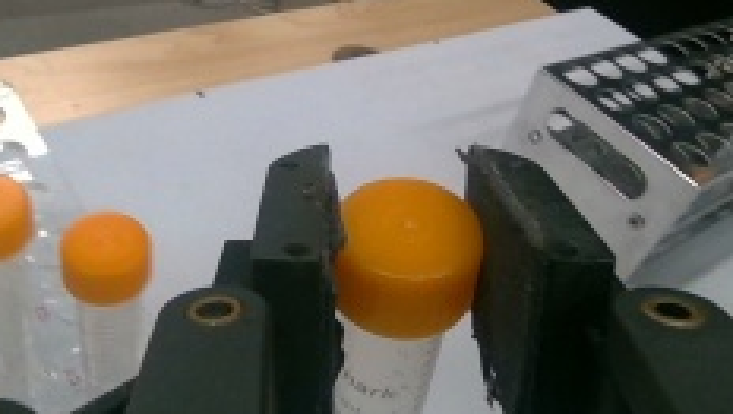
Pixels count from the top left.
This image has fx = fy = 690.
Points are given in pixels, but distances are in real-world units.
point-to-point distance the point at [143, 26]–the point at [560, 58]: 142 centimetres
closest between the point at [1, 244] and the point at [718, 42]: The point at [1, 244]
deeper of the point at [143, 26] and the point at [560, 58]: The point at [143, 26]
measured depth of the point at [279, 23]: 53 centimetres
depth to the point at [415, 200]: 10 centimetres
